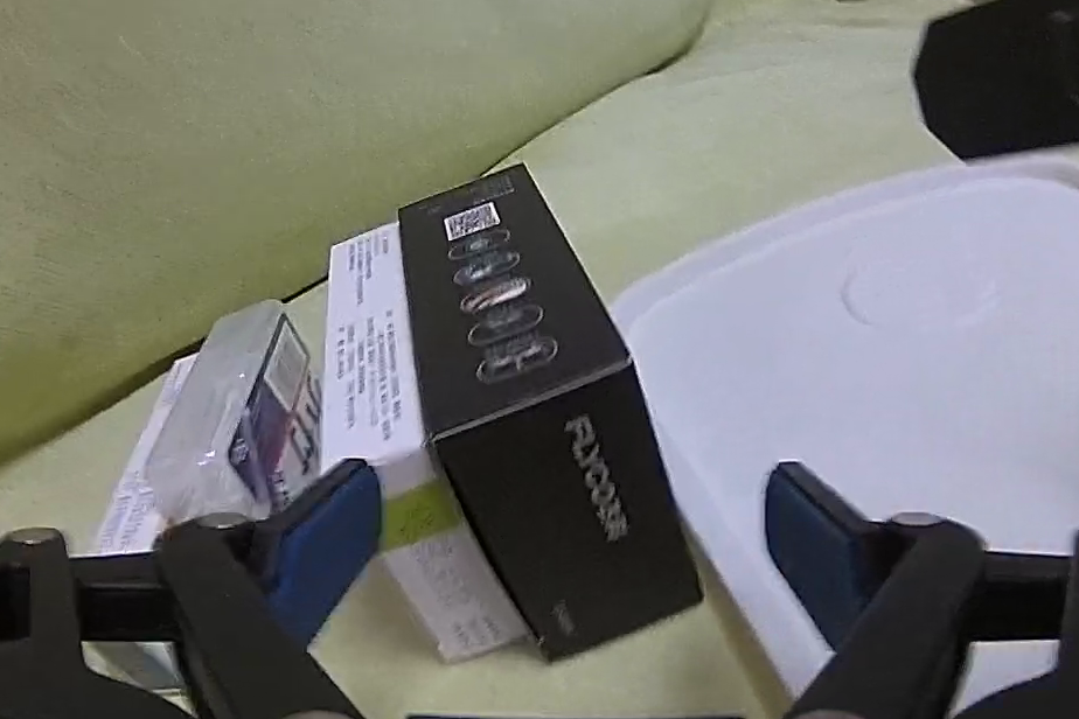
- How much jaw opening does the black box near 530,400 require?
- ~4.3 cm
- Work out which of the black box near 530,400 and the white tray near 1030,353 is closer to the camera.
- the black box
